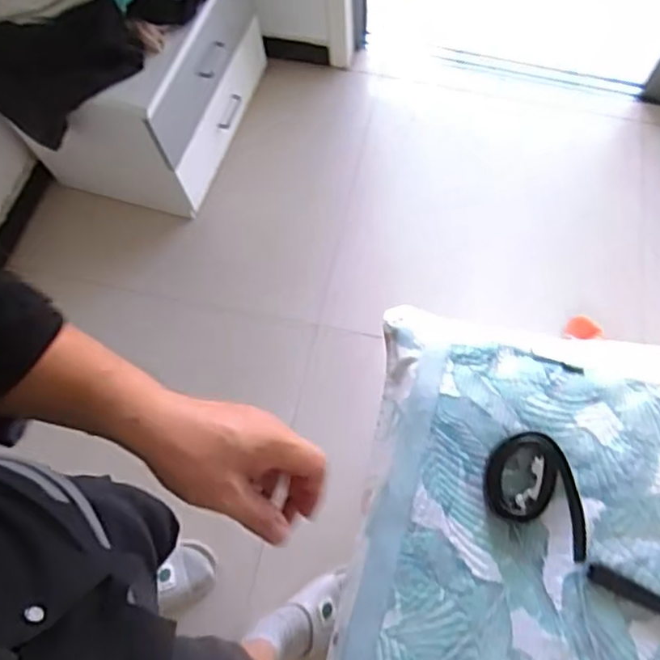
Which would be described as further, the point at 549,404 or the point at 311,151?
the point at 311,151

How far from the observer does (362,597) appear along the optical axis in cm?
101.4

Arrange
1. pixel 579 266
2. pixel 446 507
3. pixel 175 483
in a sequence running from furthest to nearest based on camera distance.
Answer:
pixel 579 266, pixel 446 507, pixel 175 483

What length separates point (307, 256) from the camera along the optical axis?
6.000 ft

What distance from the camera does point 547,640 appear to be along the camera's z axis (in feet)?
3.102

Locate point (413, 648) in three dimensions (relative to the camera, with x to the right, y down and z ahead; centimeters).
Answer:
(12.2, 42.2, 96.3)

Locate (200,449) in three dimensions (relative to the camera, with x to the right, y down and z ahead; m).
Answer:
(-0.087, 0.078, 0.485)

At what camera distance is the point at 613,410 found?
1028mm

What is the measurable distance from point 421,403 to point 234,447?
613mm

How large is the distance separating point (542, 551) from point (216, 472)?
663 millimetres

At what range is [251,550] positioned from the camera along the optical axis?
1474 millimetres

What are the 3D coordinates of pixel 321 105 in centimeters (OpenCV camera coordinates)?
(-2.6, -67.7, 183.7)

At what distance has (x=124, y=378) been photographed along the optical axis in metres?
0.481

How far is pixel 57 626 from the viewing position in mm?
412

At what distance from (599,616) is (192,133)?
1.196m

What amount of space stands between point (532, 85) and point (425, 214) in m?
0.520

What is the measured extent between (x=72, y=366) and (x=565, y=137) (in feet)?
5.500

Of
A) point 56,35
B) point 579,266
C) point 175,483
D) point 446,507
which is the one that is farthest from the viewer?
point 579,266

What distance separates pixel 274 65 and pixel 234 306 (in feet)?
2.314

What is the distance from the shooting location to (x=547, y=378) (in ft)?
3.469

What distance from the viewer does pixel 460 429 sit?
1033 millimetres

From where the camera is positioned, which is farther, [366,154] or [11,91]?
[366,154]
